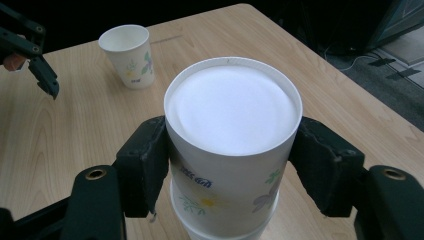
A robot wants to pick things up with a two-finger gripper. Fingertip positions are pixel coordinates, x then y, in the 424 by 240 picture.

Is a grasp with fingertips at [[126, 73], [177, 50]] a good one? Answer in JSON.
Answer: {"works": false, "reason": "slips"}

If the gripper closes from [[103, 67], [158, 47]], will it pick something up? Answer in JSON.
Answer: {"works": true}

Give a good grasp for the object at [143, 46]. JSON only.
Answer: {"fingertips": [[101, 62], [158, 46]]}

